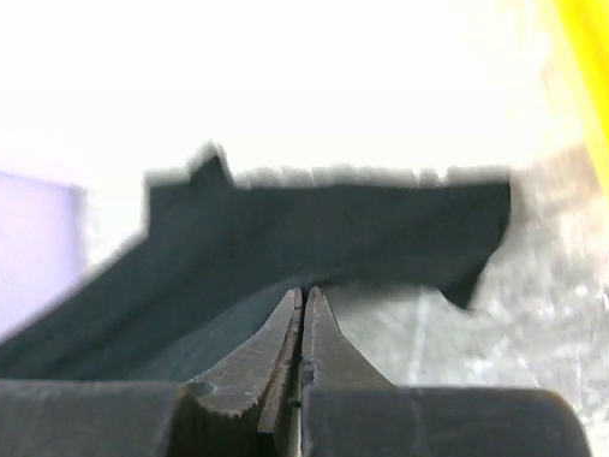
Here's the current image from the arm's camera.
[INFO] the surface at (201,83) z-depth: 73.1 centimetres
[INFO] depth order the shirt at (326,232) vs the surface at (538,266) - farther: the shirt at (326,232)
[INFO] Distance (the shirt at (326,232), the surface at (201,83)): 35.7 centimetres
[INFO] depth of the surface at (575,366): 36.5 centimetres
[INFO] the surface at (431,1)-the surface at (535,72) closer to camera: the surface at (535,72)
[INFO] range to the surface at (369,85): 53.0 centimetres
